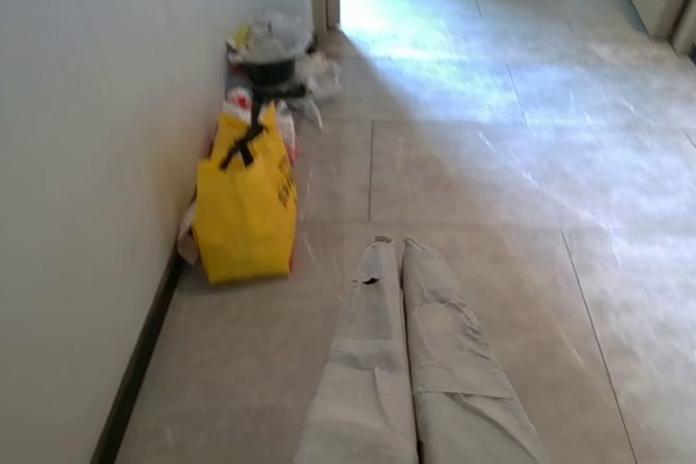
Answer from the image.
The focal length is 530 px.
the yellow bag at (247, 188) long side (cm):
30.3
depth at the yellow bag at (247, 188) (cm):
86.1
